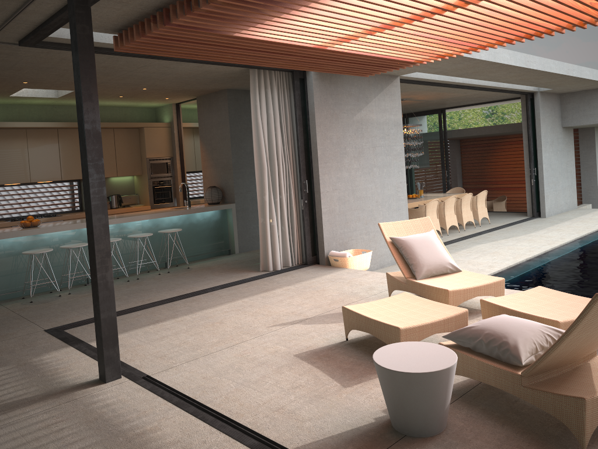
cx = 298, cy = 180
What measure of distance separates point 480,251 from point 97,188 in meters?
7.62

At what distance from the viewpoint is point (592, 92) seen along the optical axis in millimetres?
13663

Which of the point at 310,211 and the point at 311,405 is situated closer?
the point at 311,405

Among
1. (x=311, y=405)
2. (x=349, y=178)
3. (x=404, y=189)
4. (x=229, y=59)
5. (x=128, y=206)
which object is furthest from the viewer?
(x=128, y=206)

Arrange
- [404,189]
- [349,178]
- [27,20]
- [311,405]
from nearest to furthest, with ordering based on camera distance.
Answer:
[311,405], [27,20], [349,178], [404,189]

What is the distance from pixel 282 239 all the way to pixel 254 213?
195cm

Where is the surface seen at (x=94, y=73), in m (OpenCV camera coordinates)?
(-1.51, -0.80, 3.82)

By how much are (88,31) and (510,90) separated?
11089 millimetres

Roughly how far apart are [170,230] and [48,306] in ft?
7.59

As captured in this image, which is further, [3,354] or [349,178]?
[349,178]

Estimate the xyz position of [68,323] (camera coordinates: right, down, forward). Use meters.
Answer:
(-2.45, 1.52, 5.50)

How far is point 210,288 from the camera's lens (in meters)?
6.66

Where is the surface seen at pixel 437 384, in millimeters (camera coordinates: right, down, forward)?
(739, 1082, 2751)

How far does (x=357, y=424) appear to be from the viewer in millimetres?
3009

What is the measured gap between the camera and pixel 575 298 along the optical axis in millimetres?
4227

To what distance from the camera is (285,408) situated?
3.26m

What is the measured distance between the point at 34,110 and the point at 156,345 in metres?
6.62

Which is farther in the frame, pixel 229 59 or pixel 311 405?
pixel 229 59

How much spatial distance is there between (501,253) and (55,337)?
7.29m

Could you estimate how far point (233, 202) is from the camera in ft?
30.5

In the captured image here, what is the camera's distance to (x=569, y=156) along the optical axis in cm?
1463

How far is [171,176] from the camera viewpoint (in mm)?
10686

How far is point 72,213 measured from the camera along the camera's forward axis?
9657 mm
